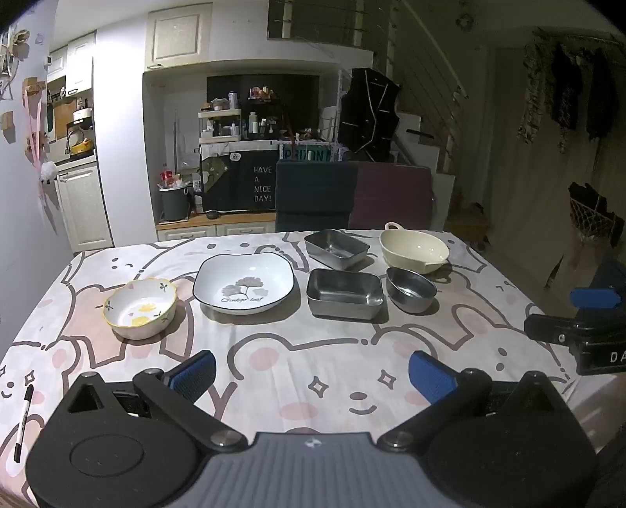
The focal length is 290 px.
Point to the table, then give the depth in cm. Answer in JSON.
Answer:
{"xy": [117, 253], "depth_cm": 68.8}

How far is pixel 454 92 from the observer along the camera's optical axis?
1931 millimetres

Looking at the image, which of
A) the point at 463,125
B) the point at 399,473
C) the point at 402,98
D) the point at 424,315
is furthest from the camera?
the point at 463,125

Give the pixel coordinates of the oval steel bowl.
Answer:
[410,289]

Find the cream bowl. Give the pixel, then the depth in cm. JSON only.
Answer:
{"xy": [414, 249], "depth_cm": 74.1}

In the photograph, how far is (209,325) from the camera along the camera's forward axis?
1.596ft

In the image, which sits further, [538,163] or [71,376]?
[538,163]

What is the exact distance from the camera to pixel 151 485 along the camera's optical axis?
0.131 feet

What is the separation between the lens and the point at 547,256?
2070mm

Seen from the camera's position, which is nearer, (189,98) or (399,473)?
(399,473)

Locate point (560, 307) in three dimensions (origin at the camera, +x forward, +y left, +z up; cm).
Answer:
(187.1, -218.7, -19.6)

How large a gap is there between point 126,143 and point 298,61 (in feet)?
4.596

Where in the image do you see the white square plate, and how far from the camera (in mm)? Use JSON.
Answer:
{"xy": [243, 282], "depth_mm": 604}

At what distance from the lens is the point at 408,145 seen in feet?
6.981

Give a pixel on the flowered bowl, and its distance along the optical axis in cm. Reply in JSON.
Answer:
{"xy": [140, 306], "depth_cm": 50.0}

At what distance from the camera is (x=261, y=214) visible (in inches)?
91.05

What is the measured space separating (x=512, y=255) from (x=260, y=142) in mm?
2668

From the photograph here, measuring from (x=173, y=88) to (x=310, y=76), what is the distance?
3.905 ft

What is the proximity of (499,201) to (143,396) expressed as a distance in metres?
3.465

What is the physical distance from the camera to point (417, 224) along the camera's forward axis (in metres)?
2.368

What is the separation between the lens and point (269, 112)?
198.5cm

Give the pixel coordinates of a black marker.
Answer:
(23, 421)

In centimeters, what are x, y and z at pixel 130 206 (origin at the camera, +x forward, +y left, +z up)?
(195.4, 144.9, 62.8)
